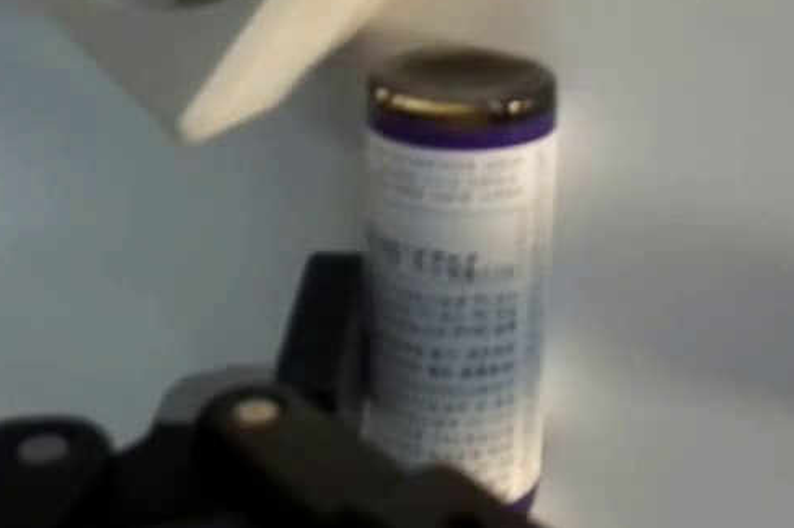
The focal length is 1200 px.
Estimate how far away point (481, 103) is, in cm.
14.1
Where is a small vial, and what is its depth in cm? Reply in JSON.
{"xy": [458, 307], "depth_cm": 14.7}
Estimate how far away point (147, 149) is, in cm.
17.7
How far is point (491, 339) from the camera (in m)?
0.150
